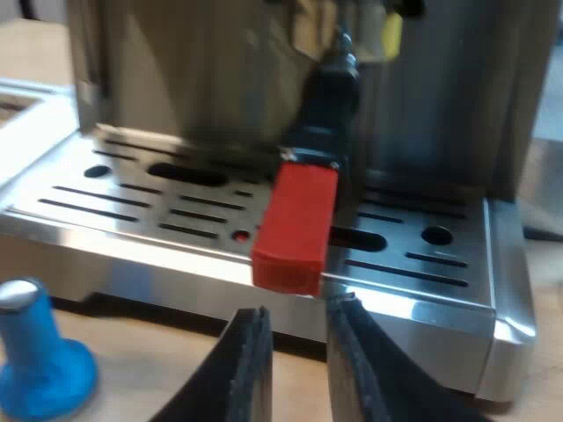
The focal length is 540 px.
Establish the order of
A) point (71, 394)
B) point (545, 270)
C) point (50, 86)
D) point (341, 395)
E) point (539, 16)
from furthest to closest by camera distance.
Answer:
point (50, 86) > point (545, 270) > point (539, 16) > point (71, 394) > point (341, 395)

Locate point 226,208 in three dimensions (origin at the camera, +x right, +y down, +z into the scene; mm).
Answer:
(-39, -7, 332)

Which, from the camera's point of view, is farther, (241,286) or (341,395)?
(241,286)

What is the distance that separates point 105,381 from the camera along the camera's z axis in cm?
29.5

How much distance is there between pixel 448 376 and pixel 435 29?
19.3 centimetres

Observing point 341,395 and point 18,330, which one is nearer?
point 341,395

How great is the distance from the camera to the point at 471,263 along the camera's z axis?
29.8cm

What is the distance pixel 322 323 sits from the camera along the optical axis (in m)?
0.283

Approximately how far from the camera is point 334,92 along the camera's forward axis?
22.2 centimetres

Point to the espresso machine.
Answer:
(193, 62)

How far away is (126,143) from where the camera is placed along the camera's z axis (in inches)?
15.28

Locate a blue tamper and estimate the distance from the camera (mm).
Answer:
(36, 362), 260 mm

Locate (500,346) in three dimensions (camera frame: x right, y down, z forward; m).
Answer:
(0.103, 0.062, 0.263)

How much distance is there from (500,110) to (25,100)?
42.0 centimetres

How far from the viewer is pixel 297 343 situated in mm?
320

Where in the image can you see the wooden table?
(141, 355)

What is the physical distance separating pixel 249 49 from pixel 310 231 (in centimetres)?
21.8

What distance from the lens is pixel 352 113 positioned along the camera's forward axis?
0.220 metres

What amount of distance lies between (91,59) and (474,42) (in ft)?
0.819

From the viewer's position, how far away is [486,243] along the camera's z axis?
1.030 feet
